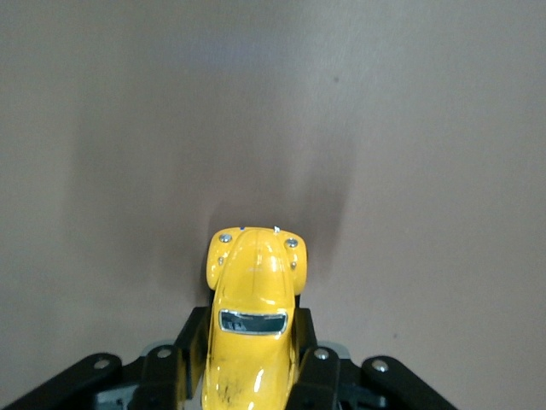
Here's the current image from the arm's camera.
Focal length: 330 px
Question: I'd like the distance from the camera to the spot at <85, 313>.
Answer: Looks like 7 inches.

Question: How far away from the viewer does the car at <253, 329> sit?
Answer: That's 5 inches.

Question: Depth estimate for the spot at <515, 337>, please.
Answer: Its depth is about 7 inches.

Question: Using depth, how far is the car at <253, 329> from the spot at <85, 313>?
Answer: Close to 4 inches.

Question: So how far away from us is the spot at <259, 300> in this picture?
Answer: 5 inches, roughly.

